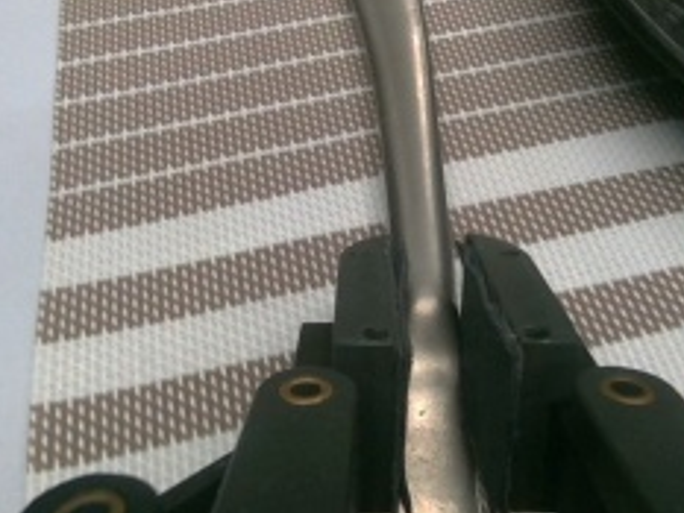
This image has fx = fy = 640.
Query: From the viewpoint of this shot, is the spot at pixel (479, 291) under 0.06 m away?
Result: No
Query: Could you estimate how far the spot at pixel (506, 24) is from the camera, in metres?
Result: Approx. 0.150 m
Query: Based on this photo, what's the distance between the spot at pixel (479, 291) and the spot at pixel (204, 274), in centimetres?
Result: Approx. 5.7 cm
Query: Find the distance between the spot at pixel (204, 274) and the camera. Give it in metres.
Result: Approx. 0.121 m
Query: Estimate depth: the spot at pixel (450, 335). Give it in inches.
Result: Approx. 3.8 in
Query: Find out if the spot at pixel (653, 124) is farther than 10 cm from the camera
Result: Yes
